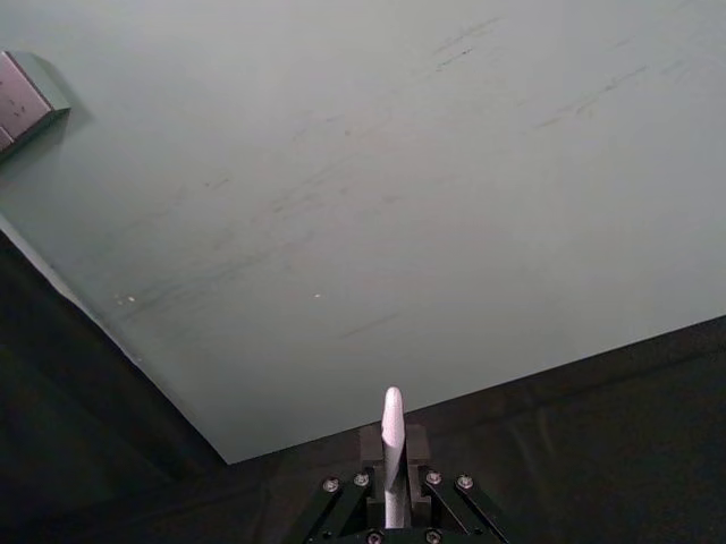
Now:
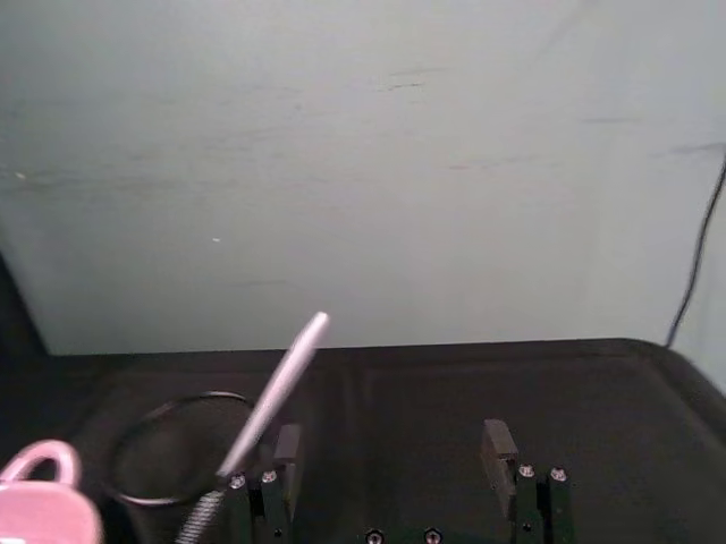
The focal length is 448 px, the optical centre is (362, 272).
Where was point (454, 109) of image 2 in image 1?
[519, 58]
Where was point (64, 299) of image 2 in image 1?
[206, 394]
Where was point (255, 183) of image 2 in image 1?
[335, 225]
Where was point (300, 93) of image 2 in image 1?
[344, 117]
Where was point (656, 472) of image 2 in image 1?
out of view
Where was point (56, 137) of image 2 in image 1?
[145, 254]
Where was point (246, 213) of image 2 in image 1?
[337, 258]
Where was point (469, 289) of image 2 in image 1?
[610, 250]
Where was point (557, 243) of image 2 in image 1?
[709, 156]
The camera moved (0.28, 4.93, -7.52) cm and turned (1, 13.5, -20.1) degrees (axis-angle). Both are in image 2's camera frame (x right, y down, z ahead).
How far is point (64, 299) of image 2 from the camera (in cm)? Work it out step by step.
Match in image 1: (206, 394)
Lens distortion: small
With the camera's turn undone = (206, 394) rotated by (-1, -13.5, 20.1) degrees = (35, 330)
Parallax in y = 330 - 299 = 31 px
Pixels from centre = 330 - 272 = 58 px
Depth = (focal length * move down - pixels from centre * move ahead) / parallax = (448 * 4.93 - 58 * (-7.52)) / 31 = (2208.64 - (-436.16)) / 31 = 2644.8 / 31 = 85.3 cm
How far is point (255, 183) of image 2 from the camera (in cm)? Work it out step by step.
Match in image 1: (335, 225)
Lens distortion: small
With the camera's turn undone = (335, 225) rotated by (-1, -13.5, 20.1) degrees = (245, 206)
Parallax in y = 206 - 183 = 23 px
Pixels from centre = 206 - 272 = -66 px
Depth = (focal length * move down - pixels from centre * move ahead) / parallax = (448 * 4.93 - (-66) * (-7.52)) / 23 = (2208.64 - 496.32) / 23 = 1712.32 / 23 = 74.4 cm
